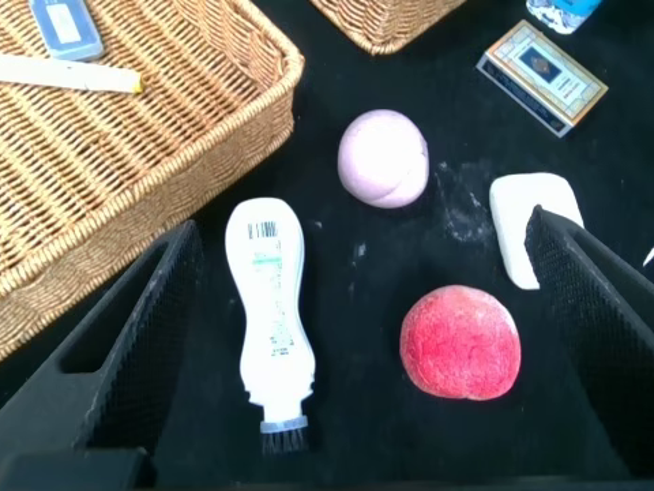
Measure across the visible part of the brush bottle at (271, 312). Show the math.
Physical size ~ 14.7 cm
Opposite edges: (259, 198), (287, 450)
Size in the image = sqrt((287 - 259)**2 + (450 - 198)**2) = 254 px
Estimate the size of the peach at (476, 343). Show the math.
Physical size ~ 6.6 cm
Opposite edges: (399, 343), (519, 343)
Size in the image = 519 - 399 = 120 px
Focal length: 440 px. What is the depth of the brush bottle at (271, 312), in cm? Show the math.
Distance from the camera = focal length * physical size / size in the image = 440 * 14.7 / 254 = 25.5 cm
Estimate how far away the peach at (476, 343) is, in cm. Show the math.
Distance from the camera = focal length * physical size / size in the image = 440 * 6.6 / 120 = 24.2 cm
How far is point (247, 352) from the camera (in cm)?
25.0
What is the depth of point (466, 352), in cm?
23.2
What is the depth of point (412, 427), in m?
0.275
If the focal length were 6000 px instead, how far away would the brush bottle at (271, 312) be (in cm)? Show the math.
Distance from the camera = focal length * physical size / size in the image = 6000 * 14.7 / 254 = 347.2 cm
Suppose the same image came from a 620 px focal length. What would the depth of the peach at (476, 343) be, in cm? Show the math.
Distance from the camera = focal length * physical size / size in the image = 620 * 6.6 / 120 = 34.1 cm
